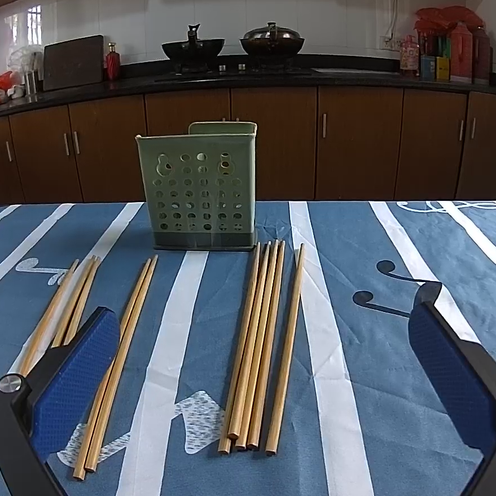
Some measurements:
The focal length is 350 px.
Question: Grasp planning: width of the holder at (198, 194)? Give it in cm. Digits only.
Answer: 13.2

